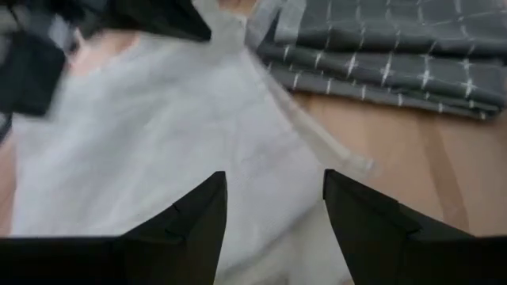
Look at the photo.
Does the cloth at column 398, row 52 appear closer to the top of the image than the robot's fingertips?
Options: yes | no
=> yes
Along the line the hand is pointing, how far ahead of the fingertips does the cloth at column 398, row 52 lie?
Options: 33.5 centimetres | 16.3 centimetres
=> 16.3 centimetres
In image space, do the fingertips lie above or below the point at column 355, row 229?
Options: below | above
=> above
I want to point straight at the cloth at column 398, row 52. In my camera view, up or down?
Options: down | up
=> up
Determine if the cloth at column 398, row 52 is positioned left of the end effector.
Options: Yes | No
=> No
